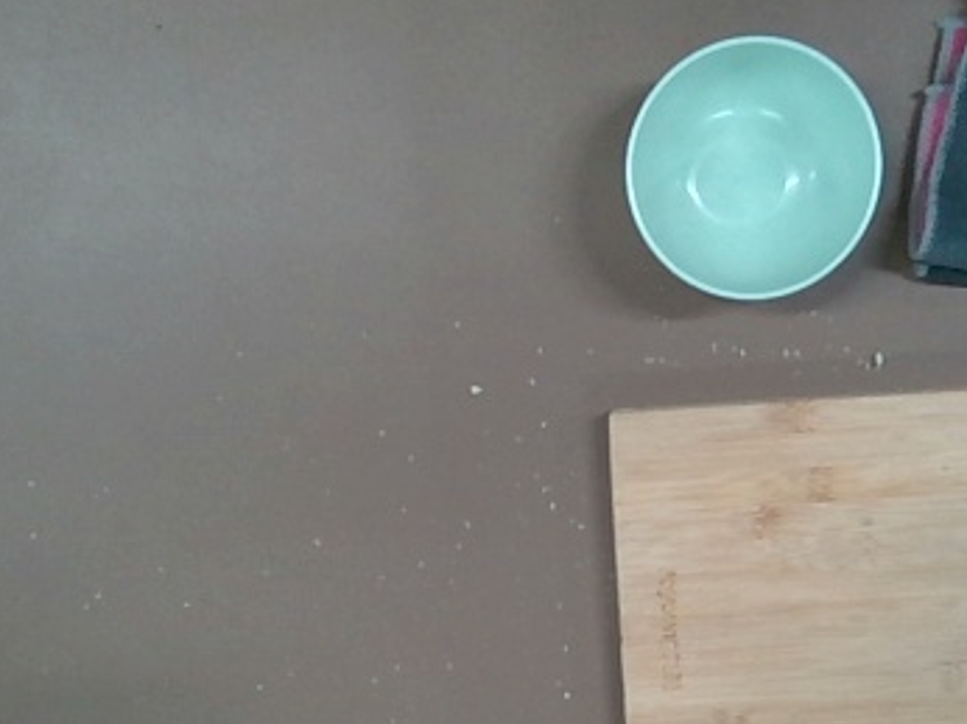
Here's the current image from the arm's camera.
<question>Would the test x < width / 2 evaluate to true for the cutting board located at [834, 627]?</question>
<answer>no</answer>
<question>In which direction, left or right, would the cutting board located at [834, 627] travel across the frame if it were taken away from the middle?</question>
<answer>right</answer>
